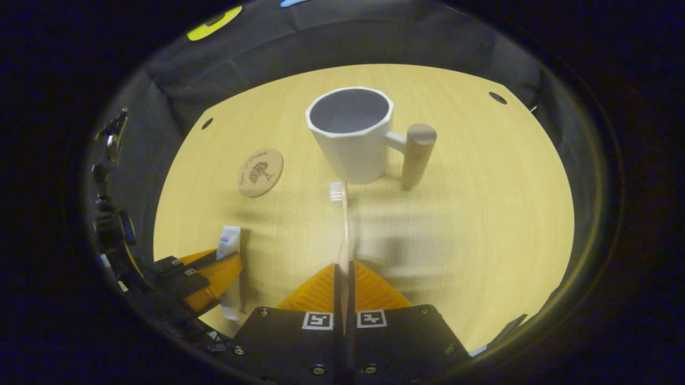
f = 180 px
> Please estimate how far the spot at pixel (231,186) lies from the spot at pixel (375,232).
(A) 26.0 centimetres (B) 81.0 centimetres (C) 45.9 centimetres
A
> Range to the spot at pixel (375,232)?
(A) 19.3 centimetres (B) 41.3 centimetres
A
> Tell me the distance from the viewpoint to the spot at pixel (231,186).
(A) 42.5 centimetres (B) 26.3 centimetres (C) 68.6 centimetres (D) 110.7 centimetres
B
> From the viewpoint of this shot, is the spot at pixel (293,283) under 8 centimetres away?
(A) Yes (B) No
B
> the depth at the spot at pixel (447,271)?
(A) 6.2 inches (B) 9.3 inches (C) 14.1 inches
A
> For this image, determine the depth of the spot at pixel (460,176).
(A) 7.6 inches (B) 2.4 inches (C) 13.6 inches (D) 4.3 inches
A
